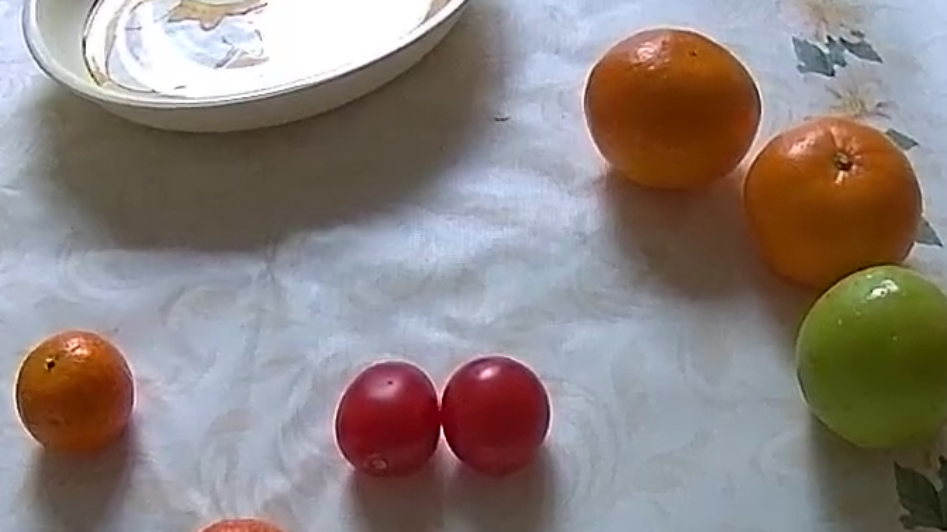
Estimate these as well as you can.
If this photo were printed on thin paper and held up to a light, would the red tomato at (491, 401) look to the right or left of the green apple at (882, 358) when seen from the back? right
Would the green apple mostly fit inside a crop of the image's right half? yes
